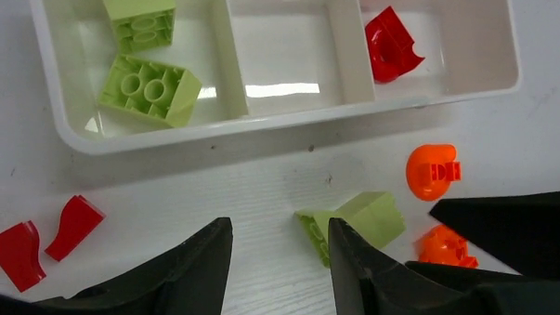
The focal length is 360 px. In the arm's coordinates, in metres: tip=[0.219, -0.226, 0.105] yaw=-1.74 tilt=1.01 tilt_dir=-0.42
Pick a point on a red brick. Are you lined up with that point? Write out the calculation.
Red brick: at (391, 43)
Going straight down, the gripper lands at: (234, 220)
Error right in the picture ≈ 0.110 m
Error up in the picture ≈ 0.130 m
Picture right, in the arm's axes = (cos(yaw), sin(yaw)) = (cos(-1.74), sin(-1.74)) = (-0.168, -0.986)
Picture up, in the arm's axes = (-sin(yaw), cos(yaw)) = (0.986, -0.168)
Move = error right × picture right + error up × picture up = 0.110 × (-0.168, -0.986) + 0.130 × (0.986, -0.168) = (0.110, -0.130) m
New position = tip + move = (0.219, -0.226) + (0.110, -0.130) = (0.329, -0.356) m
Length of the move = √(0.110² + (-0.130)²) = 0.170 m
Lined up (within 0.02 m)? 0.170 ≥ 0.02, so no
